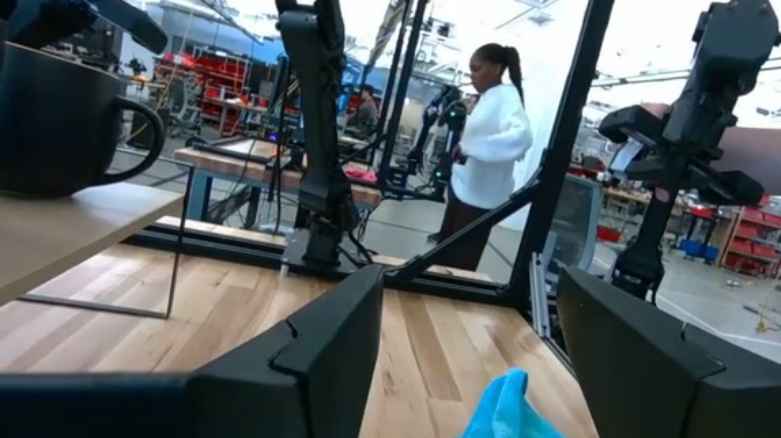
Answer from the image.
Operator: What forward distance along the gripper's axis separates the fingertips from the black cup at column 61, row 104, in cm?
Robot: 25 cm
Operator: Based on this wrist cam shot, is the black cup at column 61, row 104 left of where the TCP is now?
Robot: yes
